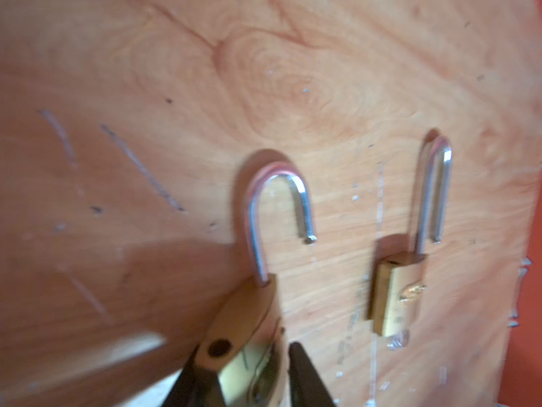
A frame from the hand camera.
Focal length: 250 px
Question: End effector frame, image vertical: up or down toward the shackle at pixel [276, 169]?
Answer: Up.

Question: Check whether the shackle at pixel [276, 169] lies right of the TCP.
Answer: Yes.

Question: What translation, sideways and vertical only, points the jaws at the brass padlock at pixel [241, 355]? No need to be exact. Say it as you would aloud.
Answer: Left: zero centimetres, then up: two centimetres.

Question: If the gripper moves 6 centimetres in the direction it points, is it still short of the shackle at pixel [276, 169], or not?
Answer: No.

